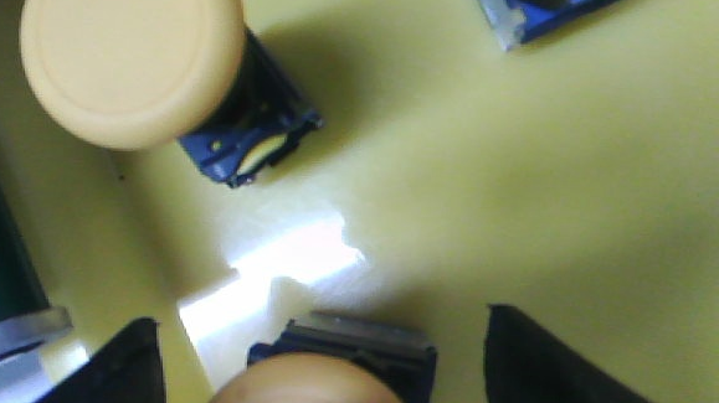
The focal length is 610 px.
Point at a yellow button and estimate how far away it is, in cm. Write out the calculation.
Pixel: (132, 20)
Opposite edges: (20, 32), (244, 32)
Size in pixels = 244 - 20 = 224 px
Real size ≈ 3.8 cm
Distance = focal length * real size / size in pixels = 610 * 3.8 / 224 = 10.3 cm
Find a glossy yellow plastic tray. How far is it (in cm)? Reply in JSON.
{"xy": [540, 176], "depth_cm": 16.1}
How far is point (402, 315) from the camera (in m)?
0.164
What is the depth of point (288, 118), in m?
0.140
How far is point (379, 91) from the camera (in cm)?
17.0
